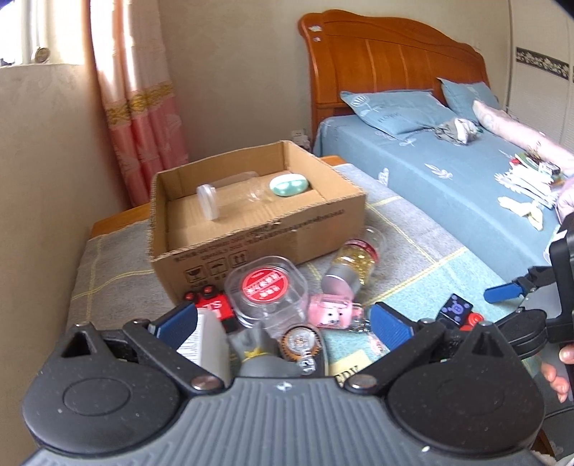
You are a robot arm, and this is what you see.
The distance from the cardboard box at (258, 240) to the white bottle at (206, 341) is 4.7 inches.
The distance from the round tape dispenser at (300, 344) to the surface at (84, 311) is 11.1 inches.
The distance from the mint oval case at (289, 185) to the surface at (500, 136) is 62.1 inches.
The distance from the surface at (441, 208) to the grey figurine at (257, 350) is 28.3 inches.
The distance from the surface at (404, 110) to the surface at (283, 340) is 51.6 inches.
The distance from the surface at (157, 148) to the surface at (466, 102) is 70.5 inches.
The range from the camera to the grey figurine at (257, 350) is 8.0 inches.
